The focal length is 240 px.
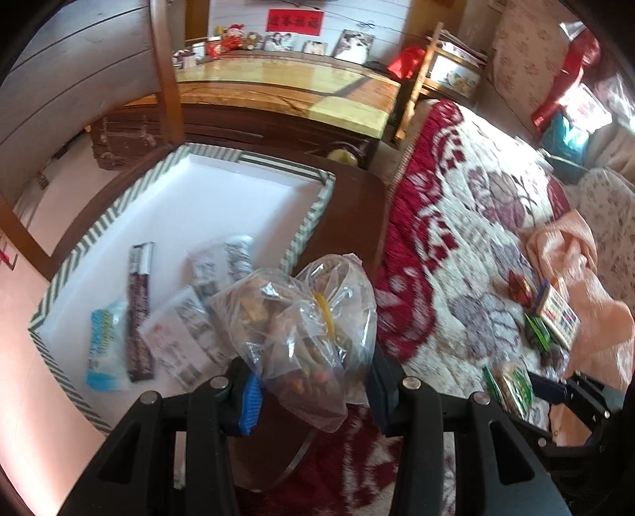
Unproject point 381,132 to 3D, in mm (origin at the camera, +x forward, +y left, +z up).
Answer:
(444, -143, 301)

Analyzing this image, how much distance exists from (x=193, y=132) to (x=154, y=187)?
0.492 meters

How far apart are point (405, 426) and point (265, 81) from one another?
81.3cm

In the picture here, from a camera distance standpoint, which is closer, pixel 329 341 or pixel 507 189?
pixel 329 341

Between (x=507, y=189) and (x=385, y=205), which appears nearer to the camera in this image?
(x=385, y=205)

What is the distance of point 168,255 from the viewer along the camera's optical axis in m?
0.218

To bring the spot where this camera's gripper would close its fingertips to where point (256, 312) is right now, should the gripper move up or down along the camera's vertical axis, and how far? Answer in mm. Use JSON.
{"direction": "up", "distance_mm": 20}

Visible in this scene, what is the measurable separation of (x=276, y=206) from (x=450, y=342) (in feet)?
0.787

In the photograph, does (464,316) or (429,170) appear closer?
(464,316)

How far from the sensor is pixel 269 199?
0.276 meters

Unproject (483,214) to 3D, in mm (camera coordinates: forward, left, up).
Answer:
(392, -338, 118)

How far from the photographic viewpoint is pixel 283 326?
3.37 inches

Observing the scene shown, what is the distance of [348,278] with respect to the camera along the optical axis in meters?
0.105

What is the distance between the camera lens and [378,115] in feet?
1.590

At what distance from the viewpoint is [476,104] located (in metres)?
0.894

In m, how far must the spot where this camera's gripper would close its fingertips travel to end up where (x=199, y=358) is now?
0.088

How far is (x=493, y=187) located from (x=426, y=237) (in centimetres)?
26.7

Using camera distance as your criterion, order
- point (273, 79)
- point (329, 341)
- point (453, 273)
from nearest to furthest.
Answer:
point (329, 341) → point (453, 273) → point (273, 79)

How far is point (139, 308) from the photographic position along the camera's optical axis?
0.176m

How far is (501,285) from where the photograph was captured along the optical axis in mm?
278

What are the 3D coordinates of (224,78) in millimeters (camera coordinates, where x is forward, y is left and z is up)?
(572, 295, 645)

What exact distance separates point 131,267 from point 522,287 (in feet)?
1.532

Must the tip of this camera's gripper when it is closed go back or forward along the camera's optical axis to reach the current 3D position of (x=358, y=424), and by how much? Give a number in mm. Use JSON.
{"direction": "forward", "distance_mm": 47}

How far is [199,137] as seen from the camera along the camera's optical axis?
61.1 cm

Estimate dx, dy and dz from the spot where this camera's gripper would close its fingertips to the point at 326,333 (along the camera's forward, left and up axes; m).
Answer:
(-0.041, -0.005, 0.012)

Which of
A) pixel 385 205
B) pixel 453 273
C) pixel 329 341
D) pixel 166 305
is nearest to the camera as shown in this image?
pixel 329 341

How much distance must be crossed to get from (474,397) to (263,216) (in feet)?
0.820
